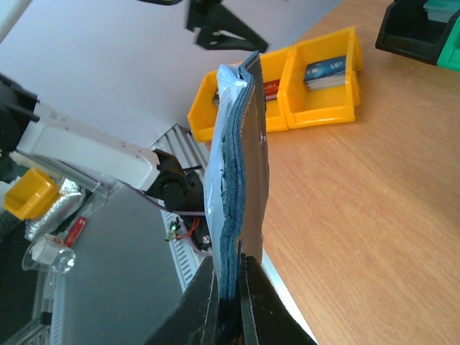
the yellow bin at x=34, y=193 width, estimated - 14.6 centimeters
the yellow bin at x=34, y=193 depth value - 83.2 centimeters
